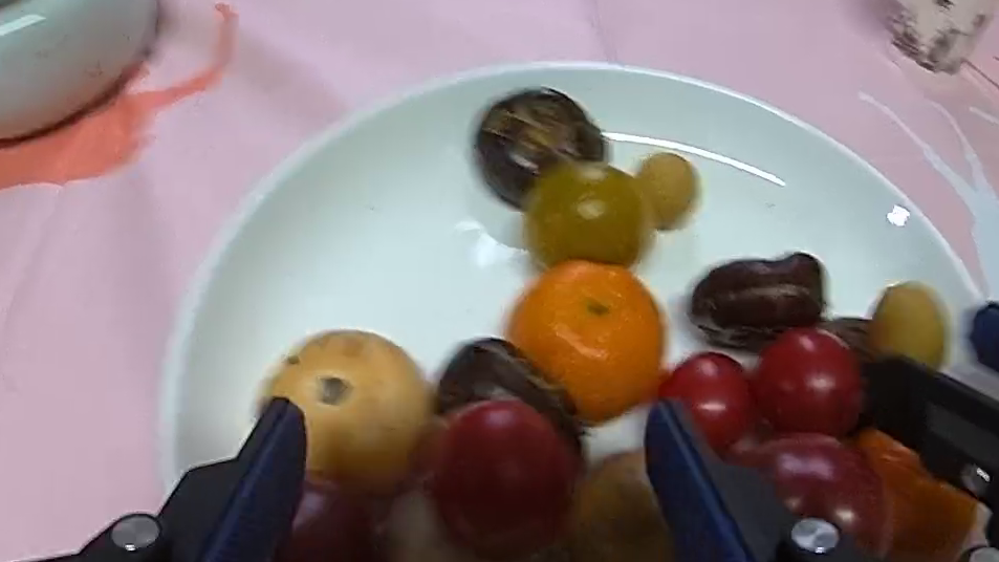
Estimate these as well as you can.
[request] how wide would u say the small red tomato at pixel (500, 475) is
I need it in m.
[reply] I'd put it at 0.029 m.
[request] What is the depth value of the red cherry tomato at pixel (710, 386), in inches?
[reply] Maybe 6.2 in.
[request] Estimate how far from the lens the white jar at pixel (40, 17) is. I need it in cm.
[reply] Estimated at 23.3 cm.
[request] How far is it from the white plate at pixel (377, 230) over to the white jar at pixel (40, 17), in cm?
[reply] Around 19.3 cm.
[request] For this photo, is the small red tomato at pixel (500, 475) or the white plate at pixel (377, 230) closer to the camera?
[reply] It's the small red tomato.
